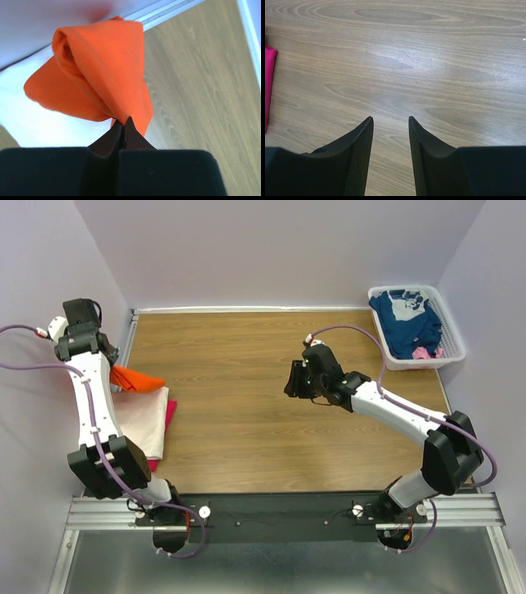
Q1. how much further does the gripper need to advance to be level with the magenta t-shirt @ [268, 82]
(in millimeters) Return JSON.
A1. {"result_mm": 207}

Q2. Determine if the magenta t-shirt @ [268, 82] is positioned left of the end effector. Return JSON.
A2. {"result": true}

